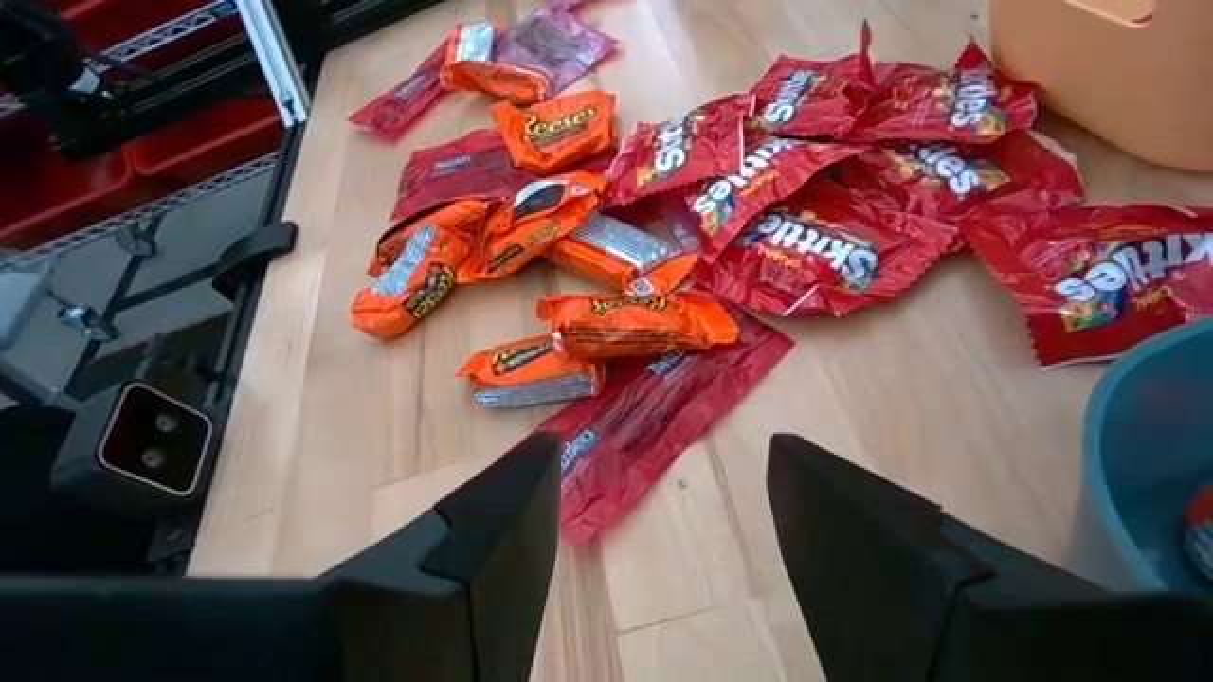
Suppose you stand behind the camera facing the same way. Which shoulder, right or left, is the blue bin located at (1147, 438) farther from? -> left
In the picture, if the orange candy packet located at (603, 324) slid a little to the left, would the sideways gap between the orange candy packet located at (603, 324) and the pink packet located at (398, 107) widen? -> no
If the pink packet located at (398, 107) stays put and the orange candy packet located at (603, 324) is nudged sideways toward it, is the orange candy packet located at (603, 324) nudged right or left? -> left
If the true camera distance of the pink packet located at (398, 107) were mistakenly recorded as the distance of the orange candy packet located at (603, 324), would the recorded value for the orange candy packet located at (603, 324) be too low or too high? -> too high
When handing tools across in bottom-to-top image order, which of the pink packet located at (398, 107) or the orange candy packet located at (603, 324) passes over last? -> the pink packet
